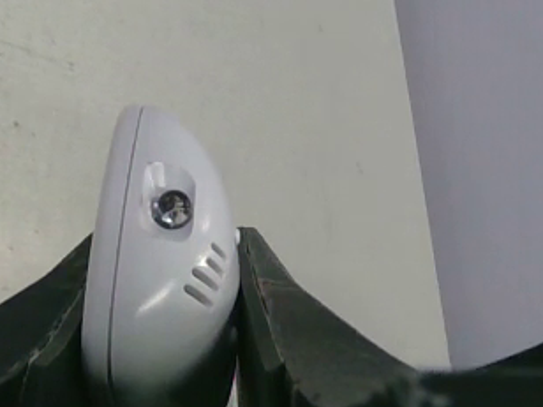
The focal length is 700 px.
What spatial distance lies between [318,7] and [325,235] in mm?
240

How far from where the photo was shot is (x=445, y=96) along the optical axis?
0.90m

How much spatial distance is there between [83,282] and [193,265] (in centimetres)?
2.1

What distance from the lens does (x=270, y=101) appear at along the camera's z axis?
1.880 feet

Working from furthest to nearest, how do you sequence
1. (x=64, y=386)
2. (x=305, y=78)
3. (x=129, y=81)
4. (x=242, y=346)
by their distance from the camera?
(x=305, y=78)
(x=129, y=81)
(x=242, y=346)
(x=64, y=386)

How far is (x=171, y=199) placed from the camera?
0.10 meters

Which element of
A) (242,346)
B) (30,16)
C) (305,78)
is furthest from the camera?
(305,78)

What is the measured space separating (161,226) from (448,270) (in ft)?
2.66

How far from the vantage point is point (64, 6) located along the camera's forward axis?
1.244ft

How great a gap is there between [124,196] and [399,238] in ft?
2.26

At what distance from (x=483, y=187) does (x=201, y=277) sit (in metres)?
0.81

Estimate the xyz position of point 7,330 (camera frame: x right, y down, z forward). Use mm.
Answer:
(-34, 16, 87)

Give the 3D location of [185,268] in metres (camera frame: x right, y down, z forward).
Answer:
(-0.012, 0.009, 0.094)

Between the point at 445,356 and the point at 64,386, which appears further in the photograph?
the point at 445,356

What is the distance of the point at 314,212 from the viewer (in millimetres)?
602

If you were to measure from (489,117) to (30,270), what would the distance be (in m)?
0.67

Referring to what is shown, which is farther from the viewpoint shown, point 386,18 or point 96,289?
point 386,18

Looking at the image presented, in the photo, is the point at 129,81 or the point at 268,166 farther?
the point at 268,166

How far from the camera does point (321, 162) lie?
0.64m

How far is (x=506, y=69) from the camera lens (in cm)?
86.3

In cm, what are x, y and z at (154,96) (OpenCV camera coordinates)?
(-7.5, -6.9, 43.7)

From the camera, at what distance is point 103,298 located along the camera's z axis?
3.57 inches

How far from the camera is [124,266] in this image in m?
0.09
